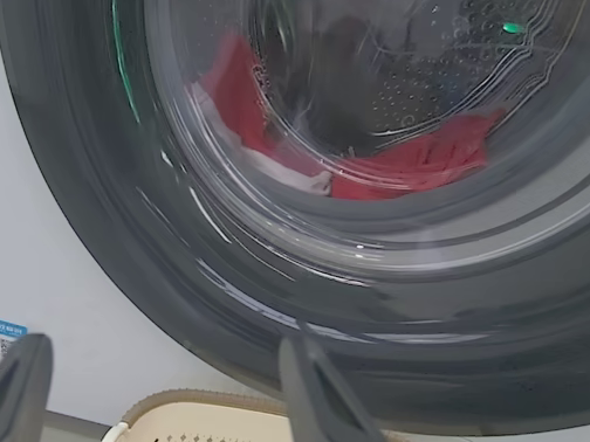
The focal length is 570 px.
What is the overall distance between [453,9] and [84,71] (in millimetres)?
232

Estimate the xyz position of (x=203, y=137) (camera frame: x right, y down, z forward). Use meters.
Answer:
(-0.062, -0.056, 0.392)

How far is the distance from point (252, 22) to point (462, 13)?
13.2cm

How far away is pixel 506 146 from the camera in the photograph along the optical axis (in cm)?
41.8

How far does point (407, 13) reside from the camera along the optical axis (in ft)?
1.328

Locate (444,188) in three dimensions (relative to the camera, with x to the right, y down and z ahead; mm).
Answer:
(100, -20, 427)

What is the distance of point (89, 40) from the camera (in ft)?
1.073

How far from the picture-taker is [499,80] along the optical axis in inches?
16.28

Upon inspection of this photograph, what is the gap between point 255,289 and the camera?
0.383 meters

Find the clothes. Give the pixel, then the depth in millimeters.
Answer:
[422, 171], 435 millimeters

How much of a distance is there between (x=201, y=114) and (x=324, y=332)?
0.559ft

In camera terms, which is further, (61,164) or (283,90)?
(283,90)

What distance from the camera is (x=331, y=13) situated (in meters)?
0.407

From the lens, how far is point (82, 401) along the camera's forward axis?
481 mm

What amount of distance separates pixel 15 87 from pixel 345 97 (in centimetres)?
22.5

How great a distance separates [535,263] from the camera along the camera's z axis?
389 mm

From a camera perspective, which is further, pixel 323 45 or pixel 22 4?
pixel 323 45
